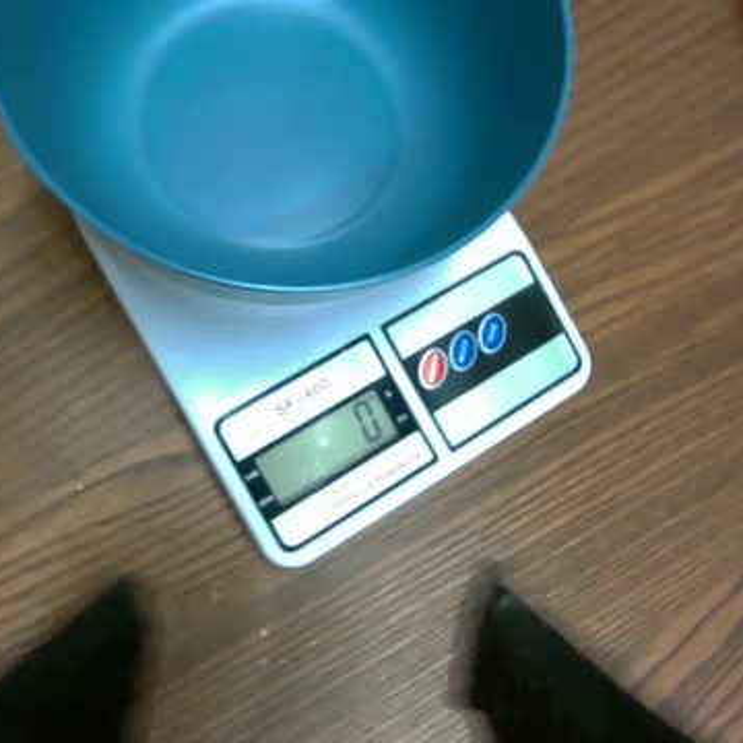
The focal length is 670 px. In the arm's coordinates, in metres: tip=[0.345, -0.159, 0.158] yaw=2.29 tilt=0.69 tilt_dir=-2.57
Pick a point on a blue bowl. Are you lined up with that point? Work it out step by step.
Blue bowl: at (296, 143)
Where the gripper would land if lowered vertically: (262, 557)
Gap right in the picture ≈ 0.007 m
Gap up in the picture ≈ 0.147 m
Picture right, in the arm's axes = (cos(yaw), sin(yaw)) = (cos(2.29), sin(2.29)) = (-0.659, 0.752)
Picture up, in the arm's axes = (-sin(yaw), cos(yaw)) = (-0.752, -0.659)
Move = gap right × picture right + gap up × picture up = 0.007 × (-0.659, 0.752) + 0.147 × (-0.752, -0.659) = (-0.115, -0.092) m
Goal = tip + move = (0.345, -0.159) + (-0.115, -0.092) = (0.230, -0.251) m
Distance to move = √((-0.115)² + (-0.092)²) = 0.147 m
Lined up (within 0.02 m)? 0.147 ≥ 0.02, so no
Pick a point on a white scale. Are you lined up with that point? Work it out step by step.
White scale: at (349, 391)
Where the gripper would land if lowered vertically: (262, 557)
Gap right in the picture ≈ 0.030 m
Gap up in the picture ≈ 0.060 m
Picture right, in the arm's axes = (cos(yaw), sin(yaw)) = (cos(2.29), sin(2.29)) = (-0.659, 0.752)
Picture up, in the arm's axes = (-sin(yaw), cos(yaw)) = (-0.752, -0.659)
Move = gap right × picture right + gap up × picture up = 0.030 × (-0.659, 0.752) + 0.060 × (-0.752, -0.659) = (-0.065, -0.017) m
Goal = tip + move = (0.345, -0.159) + (-0.065, -0.017) = (0.280, -0.176) m
Distance to move = √((-0.065)² + (-0.017)²) = 0.067 m
Lined up (within 0.02 m)? 0.067 ≥ 0.02, so no
